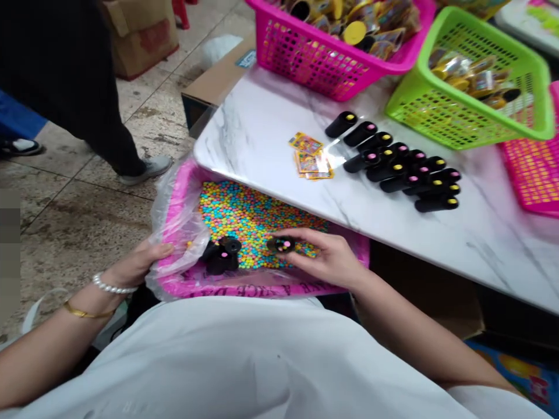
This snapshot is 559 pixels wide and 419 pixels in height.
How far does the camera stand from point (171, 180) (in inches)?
8.82

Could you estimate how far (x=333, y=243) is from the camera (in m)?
0.253

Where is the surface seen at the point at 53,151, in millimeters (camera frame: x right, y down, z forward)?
(-1065, -366, 681)

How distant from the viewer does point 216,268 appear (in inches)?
10.78

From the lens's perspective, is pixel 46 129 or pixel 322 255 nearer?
pixel 322 255

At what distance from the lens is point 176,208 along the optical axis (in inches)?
8.82

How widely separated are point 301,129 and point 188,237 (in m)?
0.283

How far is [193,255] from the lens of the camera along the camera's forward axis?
0.740 ft

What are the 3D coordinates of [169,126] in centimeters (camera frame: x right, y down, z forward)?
(-61.7, -61.8, 92.8)

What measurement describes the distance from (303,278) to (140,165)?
81.0cm

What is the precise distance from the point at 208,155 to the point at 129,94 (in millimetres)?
1195

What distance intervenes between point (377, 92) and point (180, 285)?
0.571 m

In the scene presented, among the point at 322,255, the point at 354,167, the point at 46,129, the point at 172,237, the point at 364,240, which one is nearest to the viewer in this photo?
the point at 172,237

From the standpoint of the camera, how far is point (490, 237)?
398 mm

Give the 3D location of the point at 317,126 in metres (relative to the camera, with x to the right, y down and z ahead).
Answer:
(0.061, -0.184, 0.321)

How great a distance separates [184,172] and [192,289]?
0.202m

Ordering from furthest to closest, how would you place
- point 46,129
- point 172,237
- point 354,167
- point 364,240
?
point 46,129
point 364,240
point 354,167
point 172,237

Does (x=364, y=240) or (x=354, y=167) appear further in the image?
(x=364, y=240)

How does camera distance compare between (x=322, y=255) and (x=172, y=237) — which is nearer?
(x=172, y=237)

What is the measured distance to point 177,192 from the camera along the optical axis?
22.8cm

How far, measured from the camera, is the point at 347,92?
32.7 cm

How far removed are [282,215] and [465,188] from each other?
0.351m

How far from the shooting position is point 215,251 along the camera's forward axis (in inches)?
11.04
